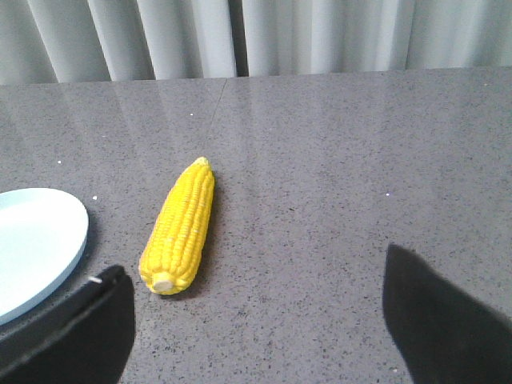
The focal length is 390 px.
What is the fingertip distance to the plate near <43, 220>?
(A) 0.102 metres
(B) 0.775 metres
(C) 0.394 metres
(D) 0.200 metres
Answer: (C)
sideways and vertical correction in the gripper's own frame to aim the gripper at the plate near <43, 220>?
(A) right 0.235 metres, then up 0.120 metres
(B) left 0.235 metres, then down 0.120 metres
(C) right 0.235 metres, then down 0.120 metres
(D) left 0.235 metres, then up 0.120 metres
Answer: (B)
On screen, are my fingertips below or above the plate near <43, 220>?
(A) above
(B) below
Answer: (B)
